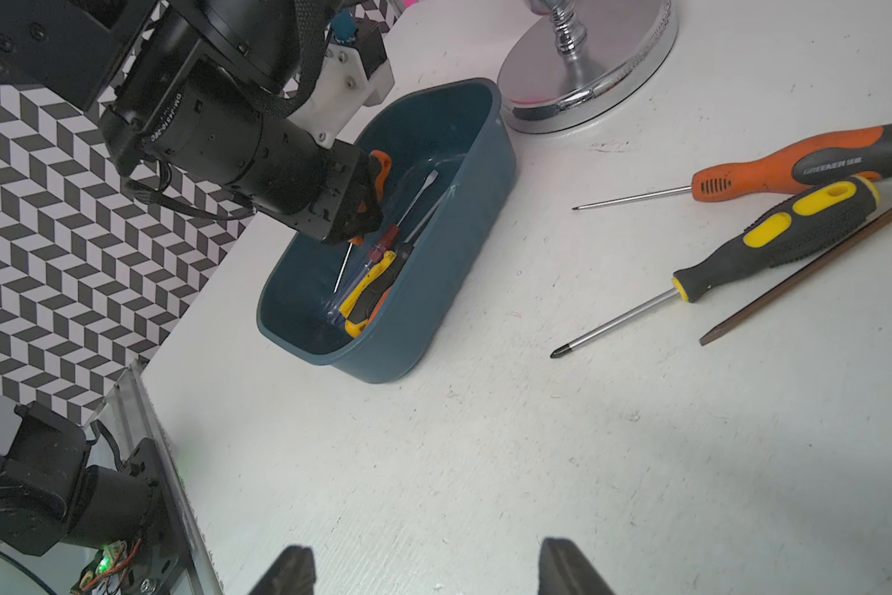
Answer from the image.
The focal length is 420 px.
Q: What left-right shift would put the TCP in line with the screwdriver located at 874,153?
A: Right 205 mm
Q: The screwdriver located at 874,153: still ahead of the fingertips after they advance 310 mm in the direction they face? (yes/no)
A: No
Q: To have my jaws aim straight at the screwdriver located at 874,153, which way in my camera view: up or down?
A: Up
